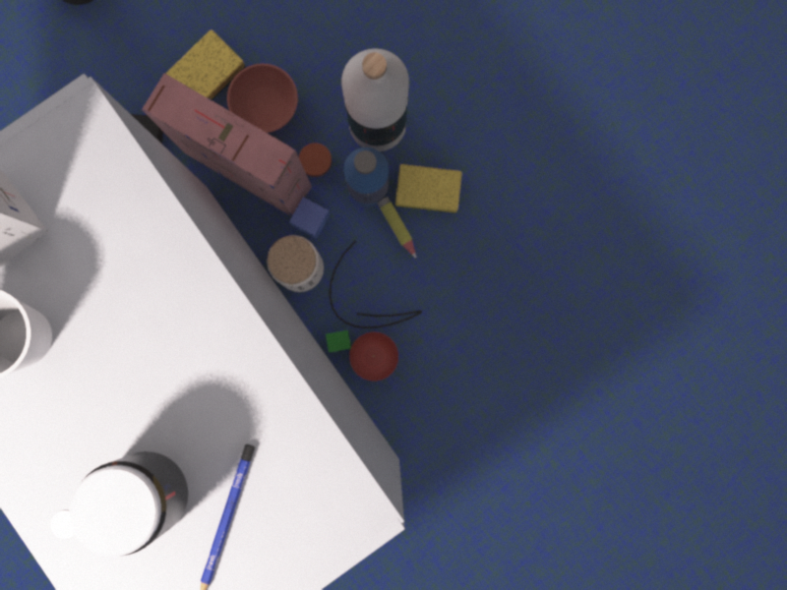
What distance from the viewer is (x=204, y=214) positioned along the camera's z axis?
1138 millimetres

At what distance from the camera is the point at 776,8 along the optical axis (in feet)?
5.194

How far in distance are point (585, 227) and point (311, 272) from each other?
436 mm

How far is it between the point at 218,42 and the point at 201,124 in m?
0.304

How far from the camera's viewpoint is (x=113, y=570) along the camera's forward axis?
93.1cm

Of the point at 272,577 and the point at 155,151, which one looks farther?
the point at 155,151

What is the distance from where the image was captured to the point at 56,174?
95.5 centimetres

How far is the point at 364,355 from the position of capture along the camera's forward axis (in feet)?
4.859

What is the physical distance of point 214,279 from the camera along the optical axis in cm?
94.8

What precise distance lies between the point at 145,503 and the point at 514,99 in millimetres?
966

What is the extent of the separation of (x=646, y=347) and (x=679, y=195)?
0.784ft

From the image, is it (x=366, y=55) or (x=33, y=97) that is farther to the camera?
(x=33, y=97)

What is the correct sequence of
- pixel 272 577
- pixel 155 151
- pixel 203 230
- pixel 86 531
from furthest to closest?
pixel 155 151, pixel 203 230, pixel 272 577, pixel 86 531

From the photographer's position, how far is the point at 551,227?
1560mm

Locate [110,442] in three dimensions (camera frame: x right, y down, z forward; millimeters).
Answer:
(-260, 136, 938)

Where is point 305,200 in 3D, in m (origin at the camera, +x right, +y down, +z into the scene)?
(-0.131, -0.141, 1.518)

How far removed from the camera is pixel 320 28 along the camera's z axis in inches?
62.18
